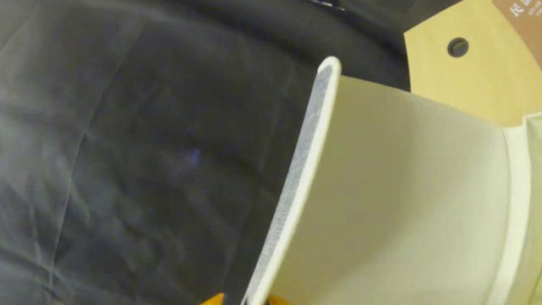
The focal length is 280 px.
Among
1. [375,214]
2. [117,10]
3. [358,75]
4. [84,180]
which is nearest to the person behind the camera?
[375,214]

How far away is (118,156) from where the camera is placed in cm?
46.6

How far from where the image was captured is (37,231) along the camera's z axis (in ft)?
1.245

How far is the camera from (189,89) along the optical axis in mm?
540

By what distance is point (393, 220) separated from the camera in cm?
16.1

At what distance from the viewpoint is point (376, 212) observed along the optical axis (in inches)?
6.35

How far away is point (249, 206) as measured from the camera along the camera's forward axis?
526mm

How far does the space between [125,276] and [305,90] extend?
1.950 feet

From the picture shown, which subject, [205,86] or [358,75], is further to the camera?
[358,75]

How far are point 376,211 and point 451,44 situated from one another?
566 mm

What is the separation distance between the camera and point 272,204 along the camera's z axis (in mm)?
541

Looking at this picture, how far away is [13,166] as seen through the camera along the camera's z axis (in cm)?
38.5

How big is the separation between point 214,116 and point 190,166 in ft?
0.416

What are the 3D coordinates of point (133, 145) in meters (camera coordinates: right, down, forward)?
(-0.259, -0.021, 0.480)

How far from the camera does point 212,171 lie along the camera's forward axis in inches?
20.42

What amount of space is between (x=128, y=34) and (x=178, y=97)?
233 mm

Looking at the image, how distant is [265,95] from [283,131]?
9.8 centimetres

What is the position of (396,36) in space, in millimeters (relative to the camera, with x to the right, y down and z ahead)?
(407, -440, 761)

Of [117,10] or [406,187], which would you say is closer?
[406,187]

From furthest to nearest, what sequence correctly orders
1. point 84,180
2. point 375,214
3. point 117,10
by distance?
point 117,10 → point 84,180 → point 375,214

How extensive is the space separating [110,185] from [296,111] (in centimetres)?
42.1

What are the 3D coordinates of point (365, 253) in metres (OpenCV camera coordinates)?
(0.060, 0.069, 0.153)

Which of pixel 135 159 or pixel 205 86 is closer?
pixel 135 159
